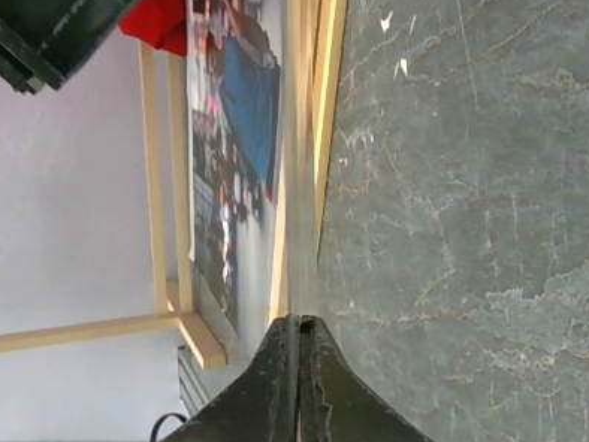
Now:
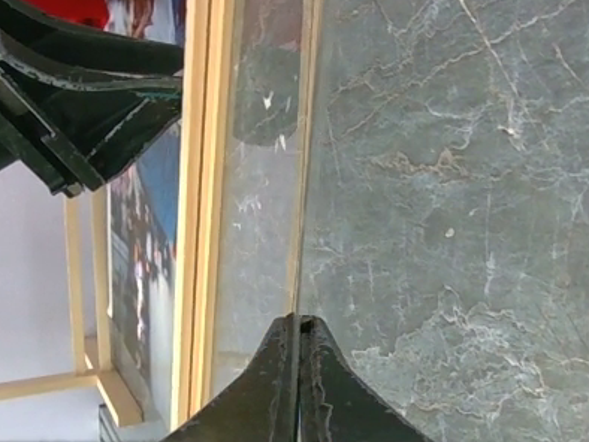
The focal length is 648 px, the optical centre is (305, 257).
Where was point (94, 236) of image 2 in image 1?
[175, 179]
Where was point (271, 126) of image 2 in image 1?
[389, 50]
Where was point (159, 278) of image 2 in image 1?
[248, 219]
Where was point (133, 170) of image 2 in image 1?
[217, 107]
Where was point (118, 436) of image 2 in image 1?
[200, 378]
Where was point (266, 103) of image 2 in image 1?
[384, 25]
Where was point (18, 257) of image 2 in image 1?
[100, 200]
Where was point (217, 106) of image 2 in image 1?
[323, 32]
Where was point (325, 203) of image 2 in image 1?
[457, 132]
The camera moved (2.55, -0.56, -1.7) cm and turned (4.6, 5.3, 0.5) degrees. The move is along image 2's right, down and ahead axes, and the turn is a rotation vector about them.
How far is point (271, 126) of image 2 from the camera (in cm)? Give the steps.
In image 1: (389, 50)
Lens distortion: small
Without the rotation = (389, 50) rotated by (-4.6, -5.3, -0.5) degrees = (326, 107)
Parallax in x = 326 − 271 = 55 px
Pixels from centre = 326 − 305 = 21 px
Depth = (focal length × move right − pixels from centre × move ahead) / parallax = (648 × 2.55 − 21 × (-1.7)) / 55 = (1652.4 − (-35.7)) / 55 = 1688.1 / 55 = 30.7 cm
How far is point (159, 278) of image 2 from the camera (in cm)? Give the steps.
In image 1: (248, 219)
Lens distortion: small
Without the rotation = (248, 219) rotated by (-4.6, -5.3, -0.5) degrees = (187, 272)
Parallax in x = 187 − 159 = 28 px
Pixels from centre = 187 − 305 = -118 px
Depth = (focal length × move right − pixels from centre × move ahead) / parallax = (648 × 2.55 − (-118) × (-1.7)) / 28 = (1652.4 − 200.6) / 28 = 1451.8 / 28 = 51.9 cm
